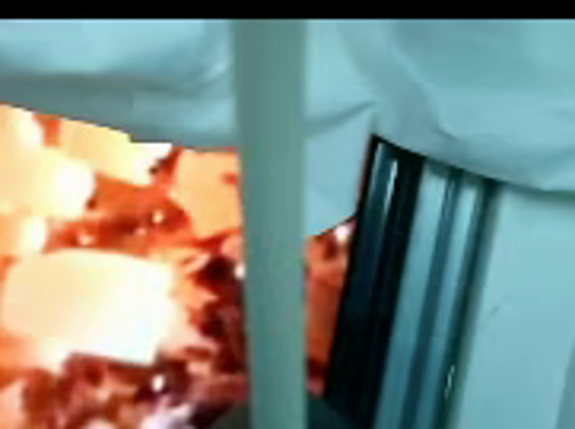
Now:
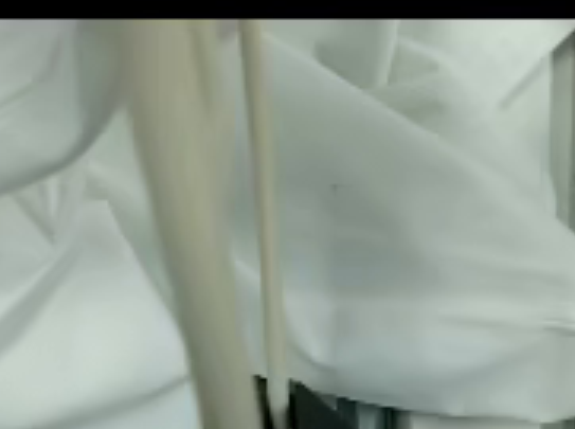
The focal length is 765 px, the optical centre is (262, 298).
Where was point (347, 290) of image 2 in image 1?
[476, 85]
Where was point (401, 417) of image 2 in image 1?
[503, 189]
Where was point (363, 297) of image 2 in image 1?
[487, 91]
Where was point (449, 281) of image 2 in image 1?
[555, 83]
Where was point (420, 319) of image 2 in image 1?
[529, 110]
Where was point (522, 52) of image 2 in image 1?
out of view
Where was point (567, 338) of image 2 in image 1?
out of view
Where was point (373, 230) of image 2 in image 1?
[501, 40]
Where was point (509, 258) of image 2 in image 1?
out of view
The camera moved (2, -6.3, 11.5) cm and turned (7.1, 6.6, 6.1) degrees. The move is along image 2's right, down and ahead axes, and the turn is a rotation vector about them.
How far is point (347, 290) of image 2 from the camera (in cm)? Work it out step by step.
In image 1: (476, 85)
Lens distortion: small
With the camera's turn undone = (476, 85) rotated by (-7.1, -6.6, -6.1) degrees = (362, 172)
Parallax in y = 172 - 290 = -118 px
Pixels from centre = 172 - 298 = -126 px
Depth = (focal length · move down - pixels from centre · move ahead) / parallax = (765 · (-6.3) - (-126) · 11.5) / (-118) = (-4819.5 - (-1449)) / (-118) = -3370.5 / (-118) = 28.6 cm
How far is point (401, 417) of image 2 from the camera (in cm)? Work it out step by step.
In image 1: (503, 189)
Lens distortion: small
With the camera's turn undone = (503, 189) rotated by (-7.1, -6.6, -6.1) degrees = (400, 267)
Parallax in y = 267 - 417 = -150 px
Pixels from centre = 267 - 298 = -31 px
Depth = (focal length · move down - pixels from centre · move ahead) / parallax = (765 · (-6.3) - (-31) · 11.5) / (-150) = (-4819.5 - (-356.5)) / (-150) = -4463 / (-150) = 29.8 cm
